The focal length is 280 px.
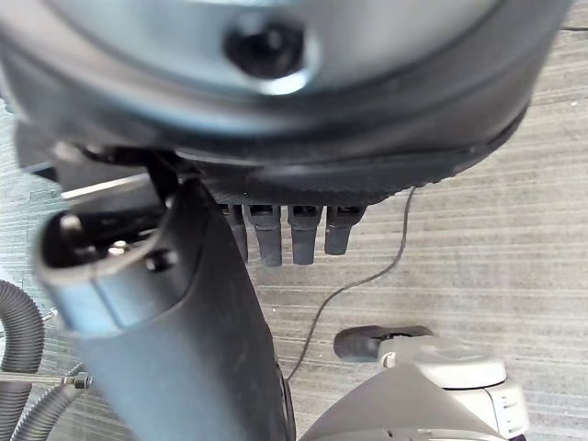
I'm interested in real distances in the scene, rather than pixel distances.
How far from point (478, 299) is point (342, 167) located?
1.985 ft

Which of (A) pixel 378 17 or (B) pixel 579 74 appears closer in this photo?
(A) pixel 378 17

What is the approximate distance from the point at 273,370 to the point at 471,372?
0.974 feet

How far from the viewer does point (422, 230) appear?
575 mm

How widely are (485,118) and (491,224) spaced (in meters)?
0.576

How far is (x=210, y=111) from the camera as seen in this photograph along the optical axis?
5.0 cm

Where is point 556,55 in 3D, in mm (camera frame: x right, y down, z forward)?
(481, -321, 495)

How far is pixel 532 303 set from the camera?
50.9cm

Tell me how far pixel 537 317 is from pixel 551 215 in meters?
0.188

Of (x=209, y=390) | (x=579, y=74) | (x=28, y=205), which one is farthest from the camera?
(x=28, y=205)

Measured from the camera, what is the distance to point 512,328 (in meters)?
0.521

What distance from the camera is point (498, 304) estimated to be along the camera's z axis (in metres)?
0.529

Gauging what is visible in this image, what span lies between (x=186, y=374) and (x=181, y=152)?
4.8 cm

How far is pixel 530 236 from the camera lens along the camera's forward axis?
20.06 inches

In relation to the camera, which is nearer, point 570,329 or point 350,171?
point 350,171

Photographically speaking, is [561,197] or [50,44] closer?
[50,44]

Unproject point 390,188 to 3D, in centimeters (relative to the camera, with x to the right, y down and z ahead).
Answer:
(2.9, -1.2, 8.1)

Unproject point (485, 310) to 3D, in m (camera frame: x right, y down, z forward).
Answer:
(0.372, 0.155, 0.537)

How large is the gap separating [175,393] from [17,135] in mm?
62

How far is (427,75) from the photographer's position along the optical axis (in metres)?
0.052

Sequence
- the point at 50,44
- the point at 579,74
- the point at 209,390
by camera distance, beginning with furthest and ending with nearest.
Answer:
the point at 579,74 > the point at 209,390 > the point at 50,44

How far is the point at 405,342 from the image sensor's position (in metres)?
0.366

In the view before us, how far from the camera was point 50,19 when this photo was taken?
0.126ft
